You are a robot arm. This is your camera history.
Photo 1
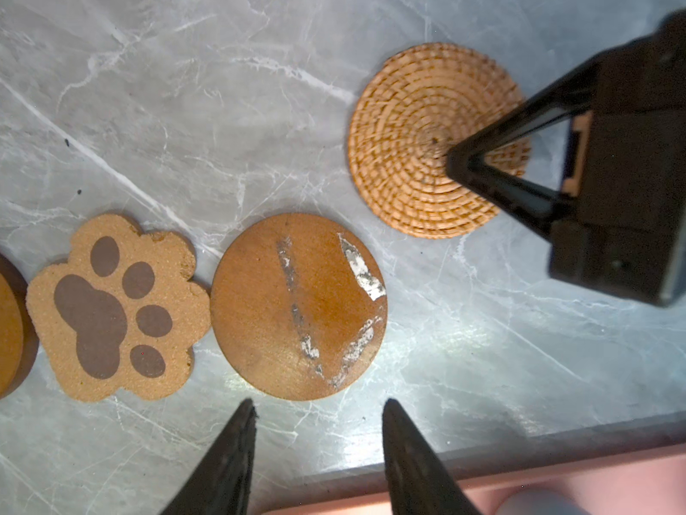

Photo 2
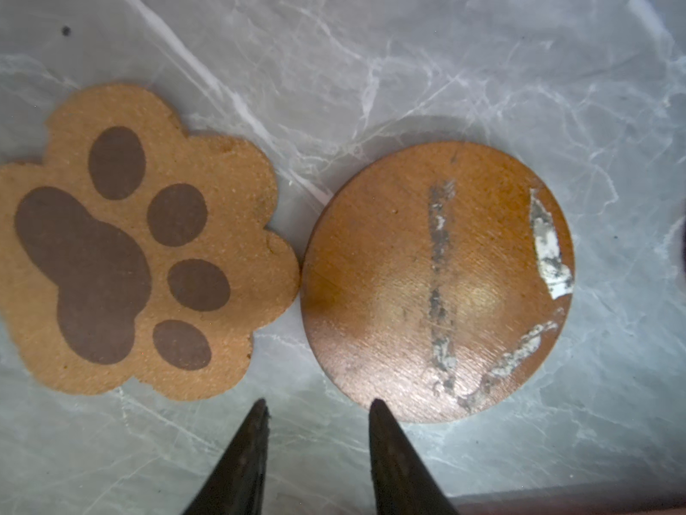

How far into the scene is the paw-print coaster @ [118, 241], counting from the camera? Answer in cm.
10.4 cm.
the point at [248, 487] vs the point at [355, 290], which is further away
The point at [355, 290].
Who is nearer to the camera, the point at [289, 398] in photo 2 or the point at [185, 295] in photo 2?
The point at [185, 295] in photo 2.
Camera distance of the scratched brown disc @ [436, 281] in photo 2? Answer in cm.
11.7 cm.
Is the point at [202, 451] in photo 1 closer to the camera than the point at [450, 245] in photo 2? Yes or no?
No.
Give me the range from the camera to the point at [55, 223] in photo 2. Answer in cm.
9.9 cm.
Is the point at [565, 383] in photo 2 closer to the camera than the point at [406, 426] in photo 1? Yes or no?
No.
